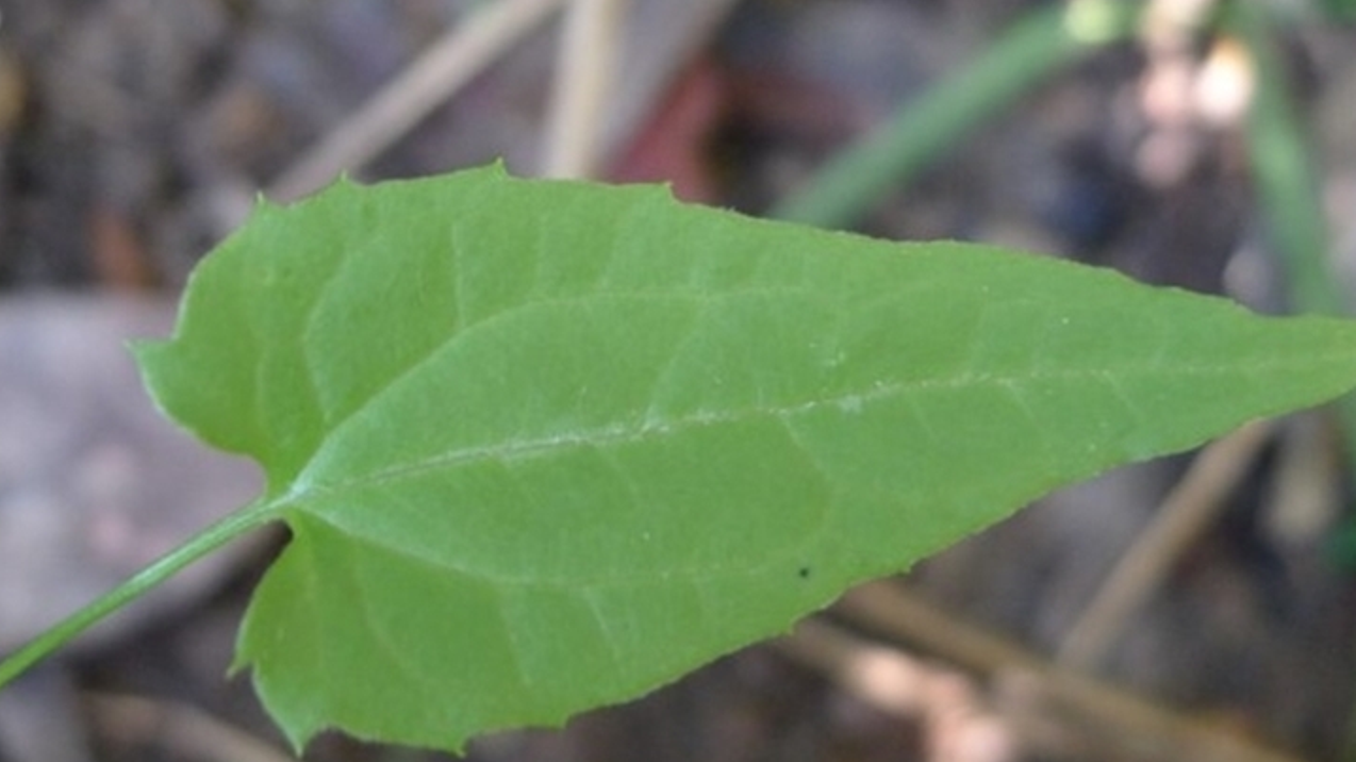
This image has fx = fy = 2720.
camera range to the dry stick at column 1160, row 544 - 17.5 cm.
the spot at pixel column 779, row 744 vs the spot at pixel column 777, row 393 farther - The spot at pixel column 779, row 744.
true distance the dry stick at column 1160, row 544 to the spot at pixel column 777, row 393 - 6.9 cm.
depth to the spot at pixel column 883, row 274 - 11.2 cm.
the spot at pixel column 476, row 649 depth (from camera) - 11.4 cm.
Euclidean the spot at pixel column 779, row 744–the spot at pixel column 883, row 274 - 6.3 cm.
